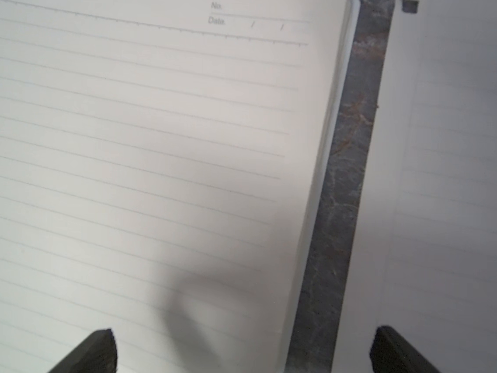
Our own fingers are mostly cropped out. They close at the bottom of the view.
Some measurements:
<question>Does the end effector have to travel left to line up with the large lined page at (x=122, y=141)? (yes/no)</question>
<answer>yes</answer>
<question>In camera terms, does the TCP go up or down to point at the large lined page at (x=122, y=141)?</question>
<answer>up</answer>
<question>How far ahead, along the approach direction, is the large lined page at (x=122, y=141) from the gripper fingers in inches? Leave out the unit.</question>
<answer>2.4</answer>
